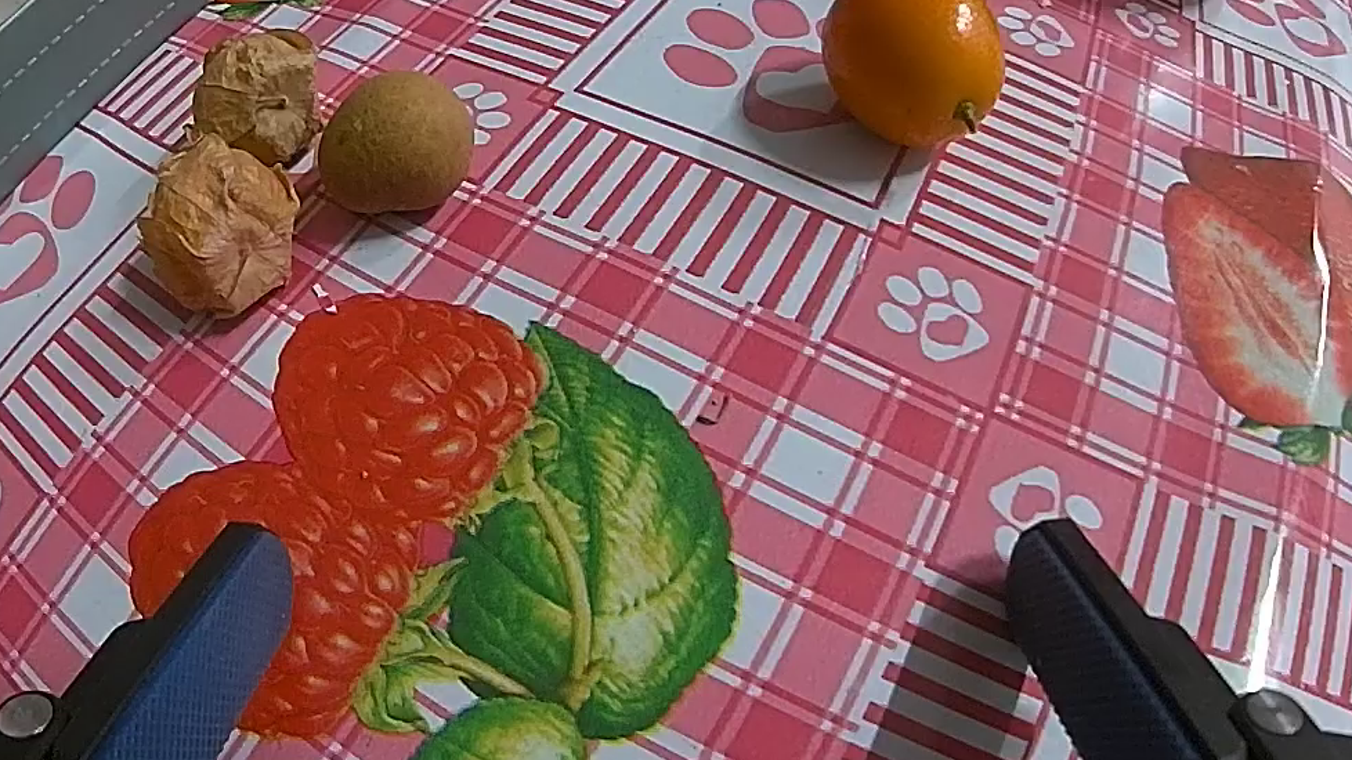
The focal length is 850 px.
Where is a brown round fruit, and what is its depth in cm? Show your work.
Location: (396, 144)
Endpoints: (395, 72), (395, 213)
Span in the image = 213 - 72 = 141 px
Real span ≈ 2.4 cm
Depth = focal length * real span / span in the image = 850 * 2.4 / 141 = 14.5 cm
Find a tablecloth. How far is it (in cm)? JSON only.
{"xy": [808, 317], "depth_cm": 13.6}
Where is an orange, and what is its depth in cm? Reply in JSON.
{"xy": [914, 54], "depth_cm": 13.9}
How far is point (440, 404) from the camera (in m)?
0.127
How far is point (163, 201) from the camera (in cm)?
12.2
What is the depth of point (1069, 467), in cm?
11.9
